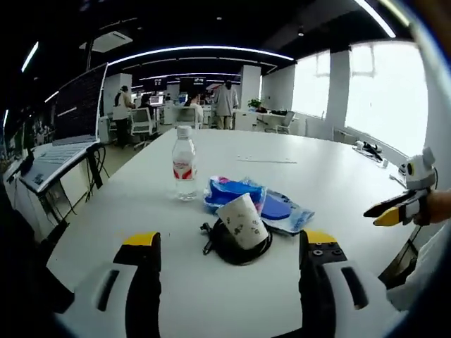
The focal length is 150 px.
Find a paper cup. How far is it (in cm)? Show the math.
Pixel: (238, 214)
Opposite edges: (229, 231), (258, 215)
Size in the image = √((258 − 229)² + (231 − 215)²) = 33 px
Physical size ≈ 5.2 cm
Distance from the camera = focal length × physical size / size in the image = 150 × 5.2 / 33 = 23.6 cm
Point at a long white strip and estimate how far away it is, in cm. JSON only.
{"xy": [185, 47], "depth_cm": 304.4}
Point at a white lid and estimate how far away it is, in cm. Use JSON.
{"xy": [184, 130], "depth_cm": 28.7}
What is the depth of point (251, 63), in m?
5.014
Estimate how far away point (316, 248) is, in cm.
6.9
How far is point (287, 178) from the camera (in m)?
0.488
